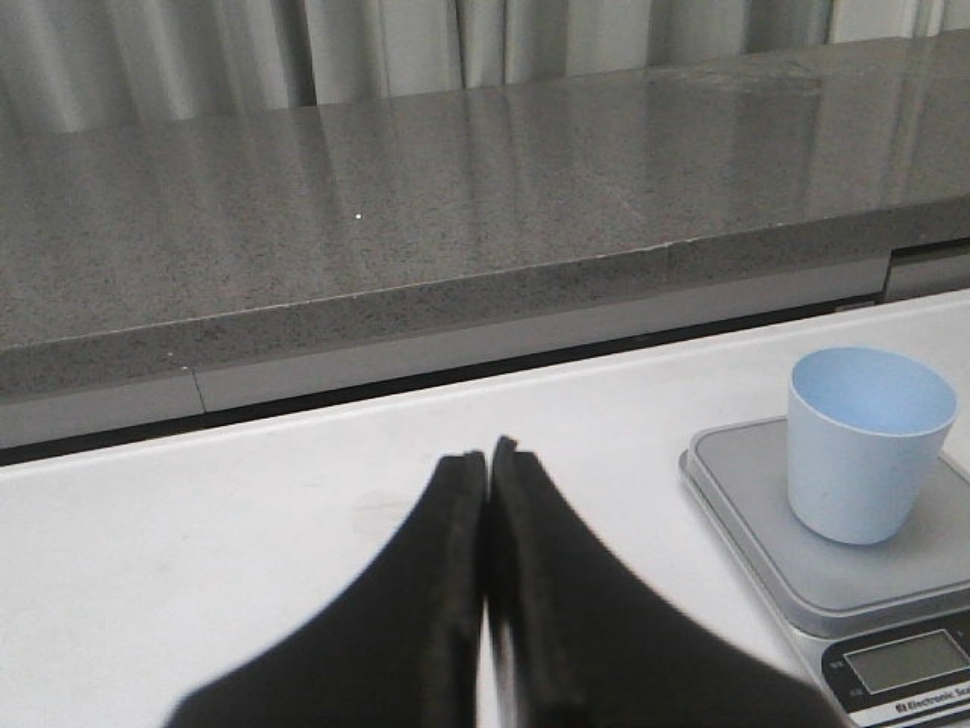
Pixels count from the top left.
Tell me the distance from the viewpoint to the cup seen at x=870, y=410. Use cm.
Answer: About 39.9 cm.
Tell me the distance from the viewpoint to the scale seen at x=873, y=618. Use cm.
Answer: About 35.9 cm.
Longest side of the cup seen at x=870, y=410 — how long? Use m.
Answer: Looks like 0.098 m.
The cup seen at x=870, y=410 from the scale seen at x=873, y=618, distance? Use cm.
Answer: Roughly 10.5 cm.
